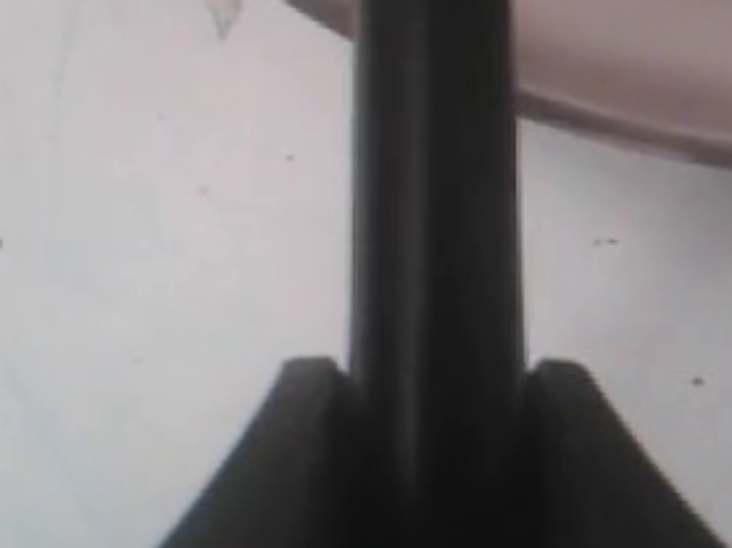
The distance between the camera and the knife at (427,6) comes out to 4.4 in.
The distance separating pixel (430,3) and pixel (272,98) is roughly 2.8 in.
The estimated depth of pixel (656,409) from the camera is 7.3 in.
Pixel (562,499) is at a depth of 3.8 in.
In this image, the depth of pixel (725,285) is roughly 7.1 in.
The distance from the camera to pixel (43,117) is 7.4 in.
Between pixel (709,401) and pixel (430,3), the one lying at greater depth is pixel (709,401).
